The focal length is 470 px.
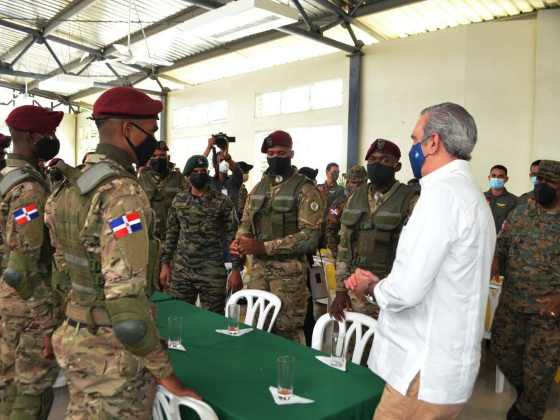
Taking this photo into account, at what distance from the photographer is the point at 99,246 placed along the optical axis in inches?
56.3

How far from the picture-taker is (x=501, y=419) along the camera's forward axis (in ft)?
10.0

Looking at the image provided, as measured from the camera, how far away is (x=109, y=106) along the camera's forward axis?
1.50 metres

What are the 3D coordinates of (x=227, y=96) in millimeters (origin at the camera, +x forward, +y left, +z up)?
(11513, 1302, 2821)

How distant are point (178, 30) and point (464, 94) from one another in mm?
5244

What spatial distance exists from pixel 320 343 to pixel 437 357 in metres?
0.94

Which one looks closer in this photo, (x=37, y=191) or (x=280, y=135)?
(x=37, y=191)

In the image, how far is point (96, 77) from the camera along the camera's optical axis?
12831mm

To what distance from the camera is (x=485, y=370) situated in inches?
152

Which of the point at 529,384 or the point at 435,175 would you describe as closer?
the point at 435,175

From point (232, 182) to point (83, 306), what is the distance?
4411mm

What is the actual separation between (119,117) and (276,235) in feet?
6.15

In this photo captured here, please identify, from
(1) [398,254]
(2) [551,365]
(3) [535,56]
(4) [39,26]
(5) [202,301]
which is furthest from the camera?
(4) [39,26]

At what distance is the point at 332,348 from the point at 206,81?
448 inches

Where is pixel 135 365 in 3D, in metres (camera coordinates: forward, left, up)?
(1.48, 0.47, -0.50)

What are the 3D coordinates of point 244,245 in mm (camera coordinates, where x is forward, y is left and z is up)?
(3002, 231, -226)

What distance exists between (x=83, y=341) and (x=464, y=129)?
4.52 feet

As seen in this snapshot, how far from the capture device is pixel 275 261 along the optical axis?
3.21m

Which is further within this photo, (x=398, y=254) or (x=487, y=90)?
(x=487, y=90)

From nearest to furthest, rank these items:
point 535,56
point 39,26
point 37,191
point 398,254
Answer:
point 398,254 < point 37,191 < point 535,56 < point 39,26

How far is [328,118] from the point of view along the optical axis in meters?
9.33

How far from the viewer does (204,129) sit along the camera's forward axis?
12.2 meters

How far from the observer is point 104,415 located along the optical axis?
1.46 m
